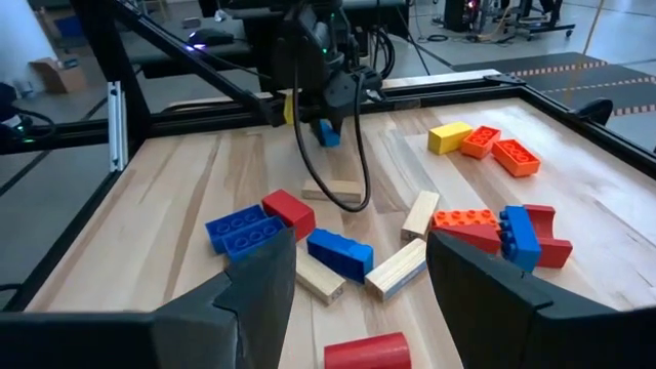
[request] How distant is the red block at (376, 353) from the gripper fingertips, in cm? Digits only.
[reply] 16.5
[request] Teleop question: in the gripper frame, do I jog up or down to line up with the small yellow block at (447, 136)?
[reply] down
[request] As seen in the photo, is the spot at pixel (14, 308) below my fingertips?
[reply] yes
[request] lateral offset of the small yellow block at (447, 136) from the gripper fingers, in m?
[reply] 0.154 to the right
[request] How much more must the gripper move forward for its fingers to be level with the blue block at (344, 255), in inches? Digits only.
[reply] 6.8
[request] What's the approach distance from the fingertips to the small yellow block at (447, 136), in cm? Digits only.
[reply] 39.1
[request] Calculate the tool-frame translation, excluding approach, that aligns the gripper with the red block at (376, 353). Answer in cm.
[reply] 1.9 to the right, 14.0 down
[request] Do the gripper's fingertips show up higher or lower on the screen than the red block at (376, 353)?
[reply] higher
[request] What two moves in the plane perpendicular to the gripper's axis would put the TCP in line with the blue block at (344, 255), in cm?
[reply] 0.2 to the left, 11.5 down
